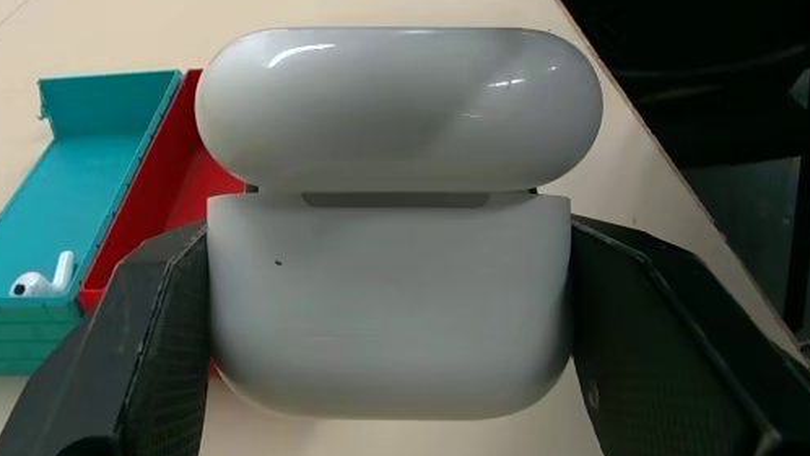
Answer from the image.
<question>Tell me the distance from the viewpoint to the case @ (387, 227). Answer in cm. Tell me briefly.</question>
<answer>In camera coordinates, the case @ (387, 227) has a depth of 8.5 cm.</answer>
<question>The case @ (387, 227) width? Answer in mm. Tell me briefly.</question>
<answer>From the image, the width of the case @ (387, 227) is estimated at 50 mm.</answer>
